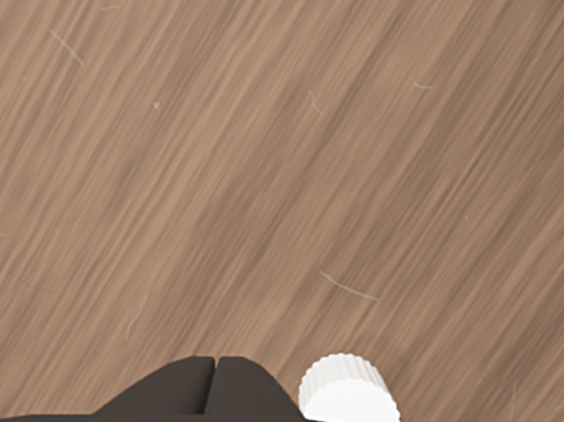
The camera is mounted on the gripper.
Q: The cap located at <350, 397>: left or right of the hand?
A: right
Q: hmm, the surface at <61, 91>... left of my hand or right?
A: left
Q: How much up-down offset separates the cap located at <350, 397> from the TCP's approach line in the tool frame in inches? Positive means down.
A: 0.6
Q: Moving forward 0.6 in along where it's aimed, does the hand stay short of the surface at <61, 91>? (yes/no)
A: yes
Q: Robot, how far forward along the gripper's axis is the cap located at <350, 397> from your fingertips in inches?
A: 0.5
